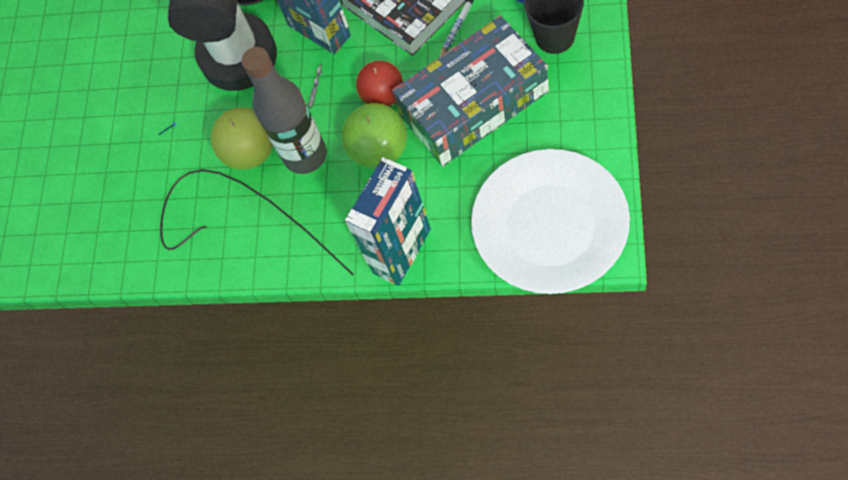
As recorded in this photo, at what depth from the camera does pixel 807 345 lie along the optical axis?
2.089 meters

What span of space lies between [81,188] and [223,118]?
0.754ft

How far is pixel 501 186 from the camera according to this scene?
1.289 m

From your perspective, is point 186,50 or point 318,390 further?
point 318,390

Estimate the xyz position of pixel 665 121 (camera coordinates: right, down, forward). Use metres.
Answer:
(0.536, -0.263, 2.316)

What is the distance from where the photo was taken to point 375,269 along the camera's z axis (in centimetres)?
125.5

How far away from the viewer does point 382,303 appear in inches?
88.28

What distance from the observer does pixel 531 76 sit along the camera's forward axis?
128.2 cm

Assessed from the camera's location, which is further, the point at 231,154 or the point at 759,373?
the point at 759,373

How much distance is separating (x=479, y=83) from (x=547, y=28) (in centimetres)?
11.0

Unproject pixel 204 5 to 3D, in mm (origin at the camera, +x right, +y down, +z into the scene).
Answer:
(-261, -279, 1240)

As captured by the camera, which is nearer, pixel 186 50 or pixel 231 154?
pixel 231 154

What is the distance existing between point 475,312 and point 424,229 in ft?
3.144

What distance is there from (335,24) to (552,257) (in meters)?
0.423

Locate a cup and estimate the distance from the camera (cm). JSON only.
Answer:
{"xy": [554, 16], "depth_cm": 137.5}

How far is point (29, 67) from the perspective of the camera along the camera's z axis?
147.0 centimetres

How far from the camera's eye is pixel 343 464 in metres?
2.122

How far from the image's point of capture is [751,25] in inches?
93.66
